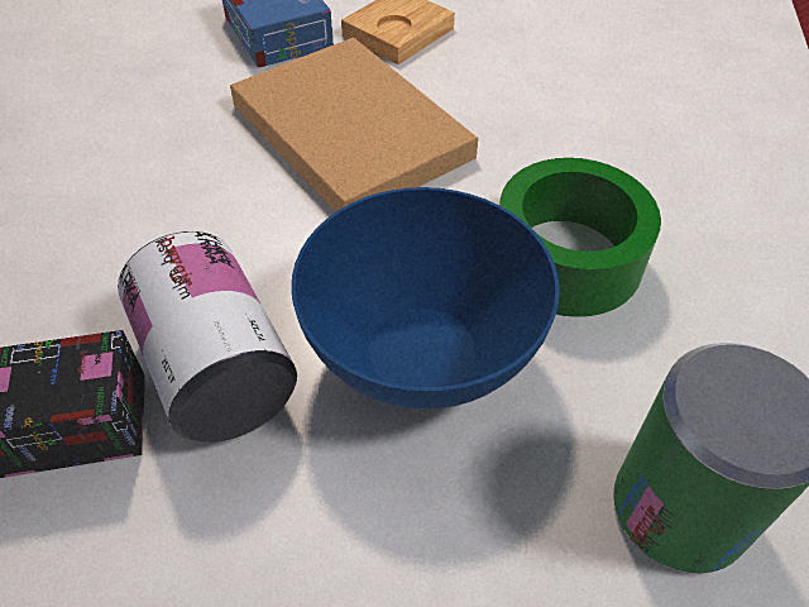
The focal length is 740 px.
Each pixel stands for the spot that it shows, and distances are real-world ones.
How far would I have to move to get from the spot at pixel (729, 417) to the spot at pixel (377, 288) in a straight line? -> 238 millimeters
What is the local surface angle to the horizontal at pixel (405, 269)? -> 52 degrees
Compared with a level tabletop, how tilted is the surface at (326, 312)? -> 58 degrees
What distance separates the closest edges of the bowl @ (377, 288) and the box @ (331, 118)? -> 65 millimeters
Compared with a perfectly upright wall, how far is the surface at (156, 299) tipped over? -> 60 degrees
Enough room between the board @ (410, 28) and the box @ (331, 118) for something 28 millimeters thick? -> no
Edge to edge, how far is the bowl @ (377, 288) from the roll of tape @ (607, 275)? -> 9 millimeters
